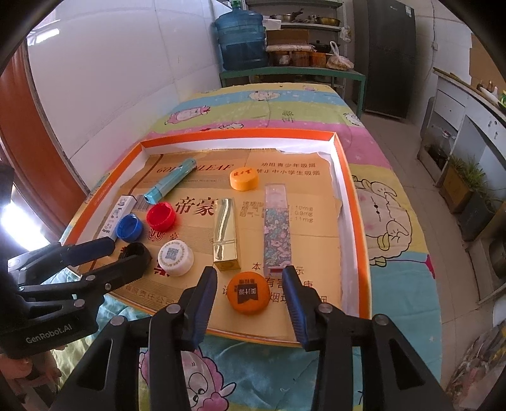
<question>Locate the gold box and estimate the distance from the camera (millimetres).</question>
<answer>(225, 233), 147 mm</answer>
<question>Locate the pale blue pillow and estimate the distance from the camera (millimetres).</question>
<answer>I don't see the pale blue pillow anywhere in the frame.</answer>
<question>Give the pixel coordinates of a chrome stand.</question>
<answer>I can't see the chrome stand here.</answer>
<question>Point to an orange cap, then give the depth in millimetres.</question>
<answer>(249, 293), 122 mm</answer>
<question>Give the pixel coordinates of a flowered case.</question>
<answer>(277, 228)</answer>
